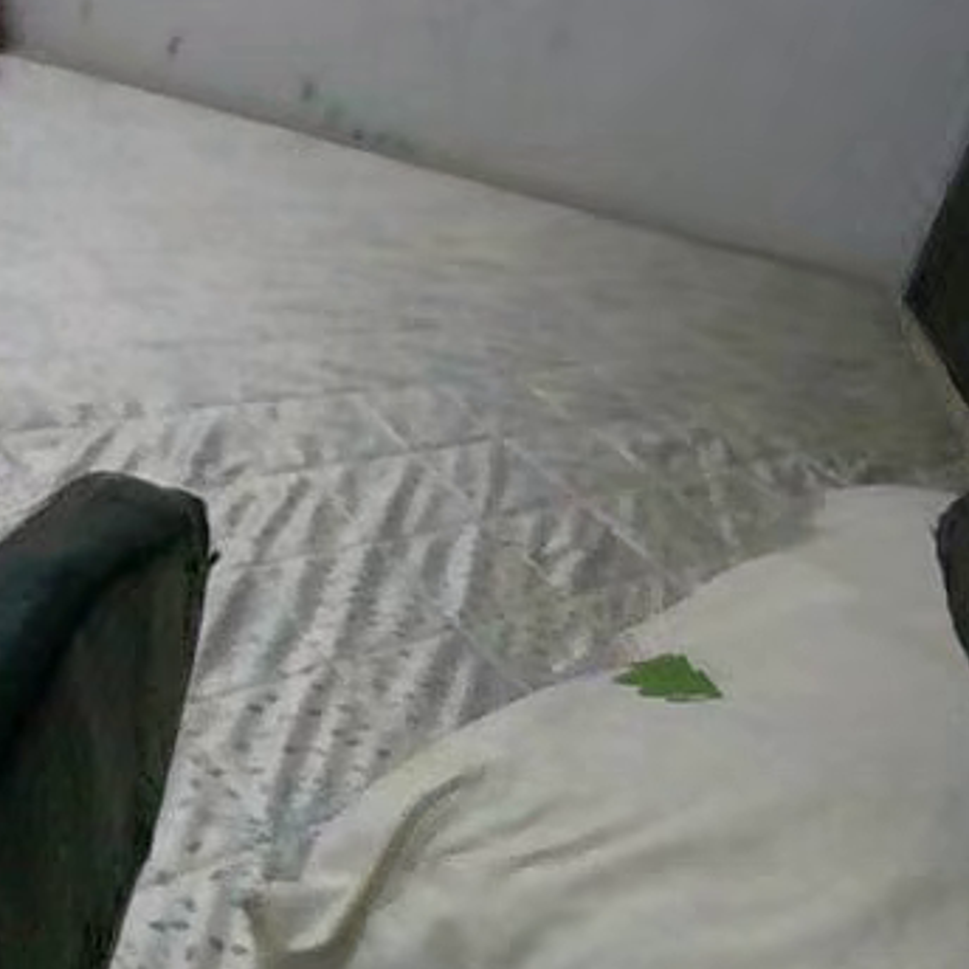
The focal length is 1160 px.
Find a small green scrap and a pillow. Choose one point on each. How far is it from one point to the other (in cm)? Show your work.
Small green scrap: at (660, 680), depth ≈ 52.4 cm
Pillow: at (711, 891), depth ≈ 42.1 cm
Offset across the image ≈ 5.6 cm
Depth offset = 52.4 − 42.1 = 10.3 cm
Total distance = √(offset across the image² + depth offset²) = √(5.6² + 10.3²) = 11.7 cm
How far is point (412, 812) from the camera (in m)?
0.462
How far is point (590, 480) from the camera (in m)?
0.925
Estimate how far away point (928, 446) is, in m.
1.130
